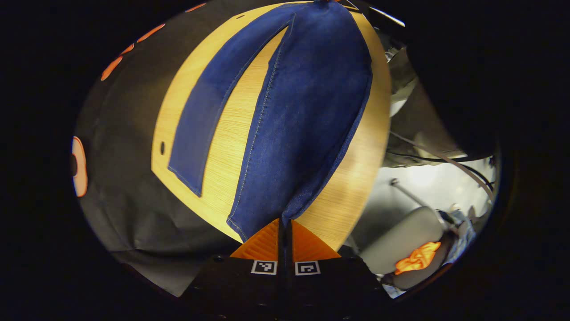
**The surface at <320, 76> to the surface at <272, 208>, how far? A rough figure will do.**
0.16 meters

**In terms of distance to the camera, which is greater: the surface at <346, 205> or the surface at <201, 124>?**
the surface at <201, 124>

**Camera-to-surface at <320, 76> range? A rough figure will do.**
0.12 meters

**Of the surface at <170, 103> and the surface at <272, 208>, which has the smaller depth?**
the surface at <272, 208>

**depth of the surface at <222, 170>
A rough figure will do.**
0.17 meters

**Estimate depth: the surface at <192, 132>. A rough figure will do.**
0.19 meters

**Using depth, how far is the surface at <192, 132> from the surface at <346, 205>? A rough figure will do.**
0.24 meters

